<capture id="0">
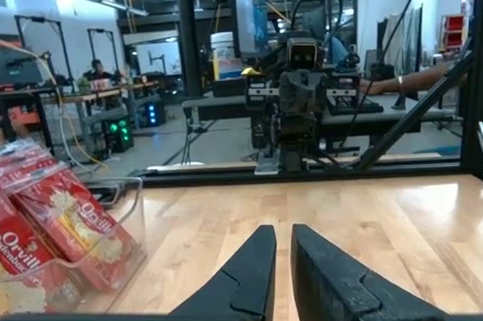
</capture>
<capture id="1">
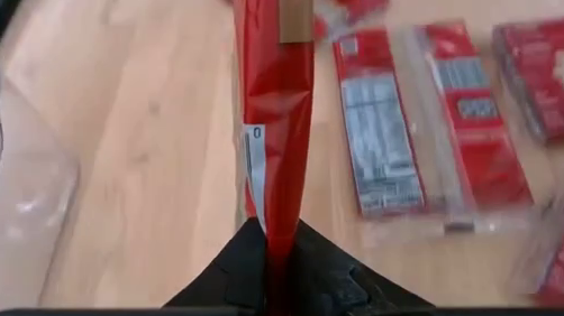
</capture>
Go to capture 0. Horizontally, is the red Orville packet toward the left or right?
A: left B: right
A
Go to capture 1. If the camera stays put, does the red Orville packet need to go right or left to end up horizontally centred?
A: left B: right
A
